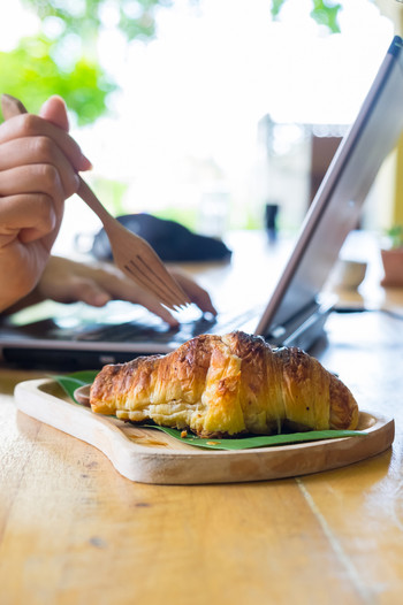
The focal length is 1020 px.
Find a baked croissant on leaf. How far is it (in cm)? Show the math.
Pixel: (226, 389)
Edges: (92, 384), (350, 393)
Apparent size = sqrt((350 - 92)^2 + (393 - 384)^2) = 258 px
Actual size: about 15.1 cm
Depth = focal length * actual size / apparent size = 1020 * 15.1 / 258 = 59.7 cm
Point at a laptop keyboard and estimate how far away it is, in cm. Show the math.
Pixel: (166, 330)
Edges: (76, 337), (256, 312)
Apparent size = sqrt((256 - 76)^2 + (337 - 312)^2) = 182 px
Actual size: about 15.0 cm
Depth = focal length * actual size / apparent size = 1020 * 15.0 / 182 = 84.1 cm
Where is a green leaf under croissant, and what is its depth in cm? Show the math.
Pixel: (215, 442)
Edges: (52, 377), (365, 435)
Apparent size = sqrt((365 - 52)^2 + (435 - 377)^2) = 318 px
Actual size: about 18.0 cm
Depth = focal length * actual size / apparent size = 1020 * 18.0 / 318 = 57.7 cm
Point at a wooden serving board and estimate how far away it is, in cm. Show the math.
Pixel: (188, 458)
Edges: (18, 406), (381, 451)
Apparent size = sqrt((381 - 18)^2 + (451 - 406)^2) = 366 px
Actual size: about 20.6 cm
Depth = focal length * actual size / apparent size = 1020 * 20.6 / 366 = 57.4 cm
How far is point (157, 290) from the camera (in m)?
0.787
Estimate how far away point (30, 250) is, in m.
0.831
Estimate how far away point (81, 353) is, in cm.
79.2
